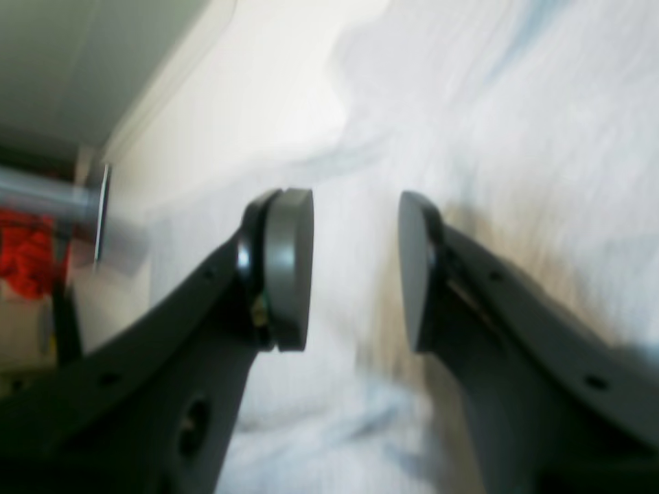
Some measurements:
**Question:** What distance separates the surface at (532, 101) from the surface at (397, 141)?
**Answer:** 0.083 m

**Question:** What distance separates the surface at (575, 219) from the surface at (391, 25)?
**Answer:** 0.186 m

**Question:** What distance separates the surface at (280, 411) from the surface at (601, 21)?
**Answer:** 0.314 m

**Question:** Camera distance of the surface at (391, 25)?
**Answer:** 0.259 m

**Question:** Compare the depth of the surface at (280, 411) and the surface at (587, 306). Which is farther?
**Answer:** the surface at (280, 411)

**Question:** How much distance separates the camera from the surface at (575, 219)?
**Answer:** 0.159 m

